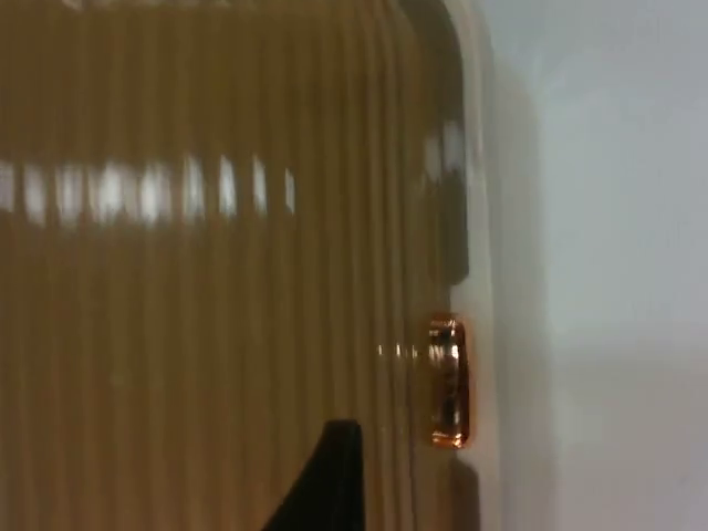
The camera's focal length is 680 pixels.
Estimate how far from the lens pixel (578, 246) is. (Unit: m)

around 0.338 m

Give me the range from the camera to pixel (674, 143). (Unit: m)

around 0.312 m

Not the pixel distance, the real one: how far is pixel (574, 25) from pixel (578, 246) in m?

around 0.108 m

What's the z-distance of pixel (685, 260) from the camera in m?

around 0.312 m

